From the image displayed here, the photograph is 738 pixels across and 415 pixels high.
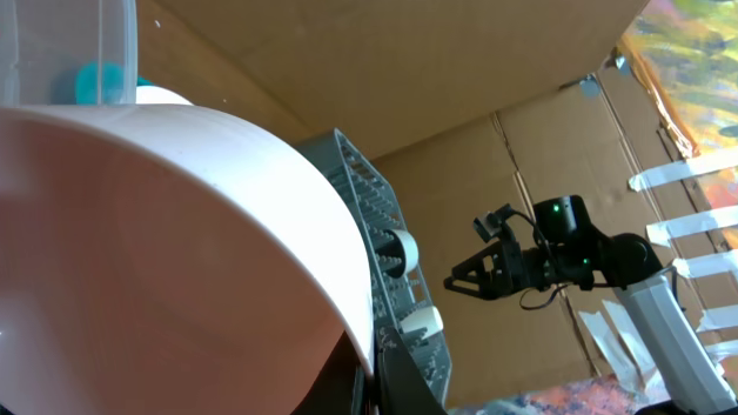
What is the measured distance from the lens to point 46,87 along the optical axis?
259 mm

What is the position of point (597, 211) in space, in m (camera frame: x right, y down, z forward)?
(0.641, 0.010, 1.060)

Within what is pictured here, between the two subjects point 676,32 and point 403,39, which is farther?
point 676,32

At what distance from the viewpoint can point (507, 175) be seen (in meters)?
1.144

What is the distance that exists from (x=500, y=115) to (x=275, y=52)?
2.614 feet

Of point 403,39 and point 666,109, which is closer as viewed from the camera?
point 403,39

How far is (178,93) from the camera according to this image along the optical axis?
16.07 inches

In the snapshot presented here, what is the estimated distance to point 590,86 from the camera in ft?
3.633

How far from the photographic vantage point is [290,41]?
22.76 inches

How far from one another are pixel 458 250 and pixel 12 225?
43.83 inches

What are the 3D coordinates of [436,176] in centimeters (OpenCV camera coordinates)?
(21.2, -9.5, 119.6)

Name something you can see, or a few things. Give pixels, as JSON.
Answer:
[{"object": "white bowl", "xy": [170, 231]}]

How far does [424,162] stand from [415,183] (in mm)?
74

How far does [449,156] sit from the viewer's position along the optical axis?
1194 mm

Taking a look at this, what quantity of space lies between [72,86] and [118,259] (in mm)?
230

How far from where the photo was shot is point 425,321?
843 millimetres

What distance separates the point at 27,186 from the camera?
99 millimetres
